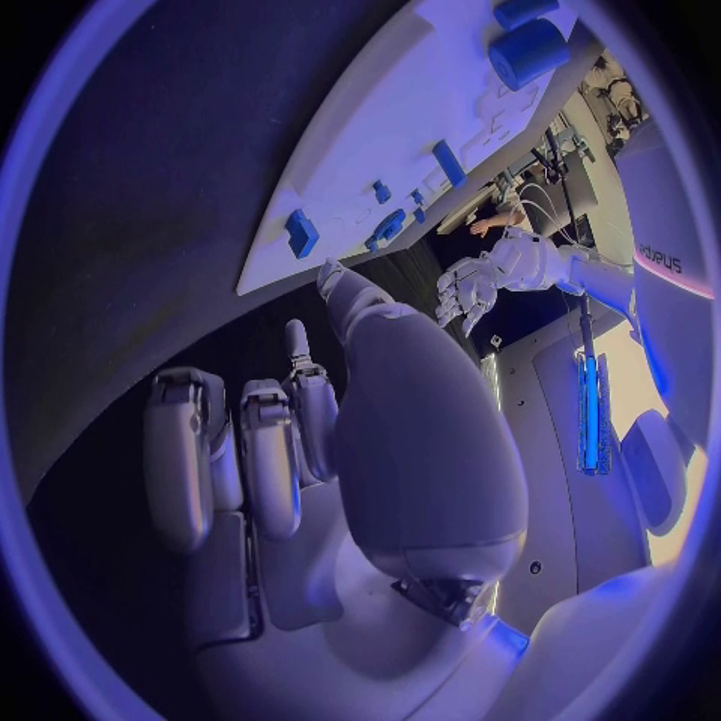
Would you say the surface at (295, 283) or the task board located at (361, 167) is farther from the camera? surface at (295, 283)
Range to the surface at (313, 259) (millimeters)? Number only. 246
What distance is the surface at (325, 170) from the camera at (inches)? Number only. 3.9
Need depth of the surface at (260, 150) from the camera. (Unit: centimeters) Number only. 8.1
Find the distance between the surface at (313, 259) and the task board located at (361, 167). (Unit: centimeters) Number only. 14.2
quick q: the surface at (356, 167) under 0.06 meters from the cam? No
